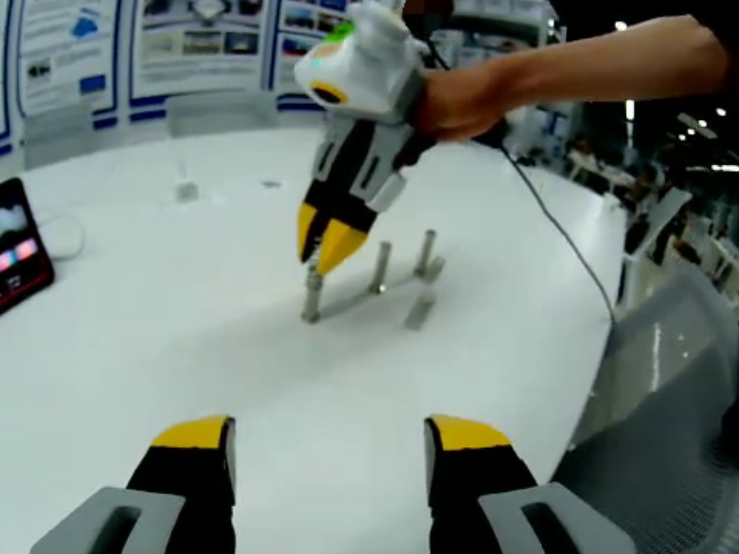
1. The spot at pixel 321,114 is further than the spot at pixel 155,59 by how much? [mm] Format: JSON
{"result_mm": 1114}
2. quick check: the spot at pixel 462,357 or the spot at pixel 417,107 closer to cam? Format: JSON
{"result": "spot at pixel 417,107"}
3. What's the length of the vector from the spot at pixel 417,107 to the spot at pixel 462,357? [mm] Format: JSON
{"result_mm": 218}
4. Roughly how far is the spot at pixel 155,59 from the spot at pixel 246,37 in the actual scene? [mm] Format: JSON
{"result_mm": 647}
